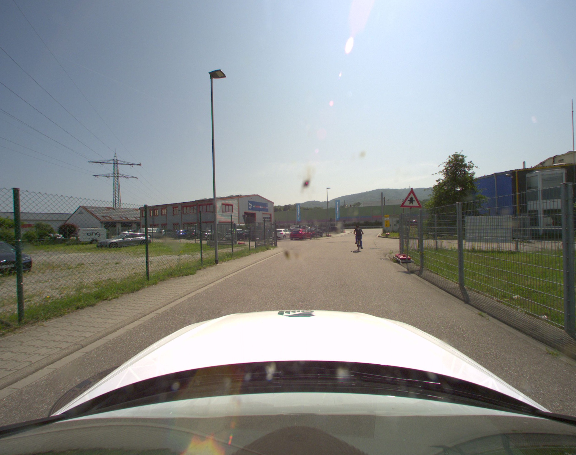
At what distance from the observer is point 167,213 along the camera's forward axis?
45.2 m

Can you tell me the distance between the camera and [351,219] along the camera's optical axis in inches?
2831

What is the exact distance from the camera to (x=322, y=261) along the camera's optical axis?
9.58m

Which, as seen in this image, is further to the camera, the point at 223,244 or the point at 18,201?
the point at 223,244

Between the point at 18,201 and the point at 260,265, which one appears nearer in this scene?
the point at 18,201

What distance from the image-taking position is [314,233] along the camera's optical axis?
28.9 m

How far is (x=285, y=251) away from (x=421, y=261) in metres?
7.39

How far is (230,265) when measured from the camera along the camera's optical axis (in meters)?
8.62

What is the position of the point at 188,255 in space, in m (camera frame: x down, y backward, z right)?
(1.91, -15.36, -6.80)

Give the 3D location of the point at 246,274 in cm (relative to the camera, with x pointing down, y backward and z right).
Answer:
(148, -705, -130)

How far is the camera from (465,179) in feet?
79.6

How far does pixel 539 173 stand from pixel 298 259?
25654mm

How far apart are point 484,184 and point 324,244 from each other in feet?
86.2

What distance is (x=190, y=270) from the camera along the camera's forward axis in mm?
7347

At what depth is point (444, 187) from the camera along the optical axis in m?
25.5

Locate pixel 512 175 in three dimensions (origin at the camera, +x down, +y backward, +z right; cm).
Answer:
(-512, -2146, 2233)

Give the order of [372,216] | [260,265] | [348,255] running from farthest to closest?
[372,216] → [348,255] → [260,265]

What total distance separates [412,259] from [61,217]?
105357 millimetres

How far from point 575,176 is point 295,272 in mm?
29146

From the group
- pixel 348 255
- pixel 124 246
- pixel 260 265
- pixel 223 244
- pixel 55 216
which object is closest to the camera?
pixel 260 265

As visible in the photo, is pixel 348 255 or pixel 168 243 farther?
pixel 168 243

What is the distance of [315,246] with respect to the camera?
17.1 metres

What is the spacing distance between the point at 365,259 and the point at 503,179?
24740 millimetres
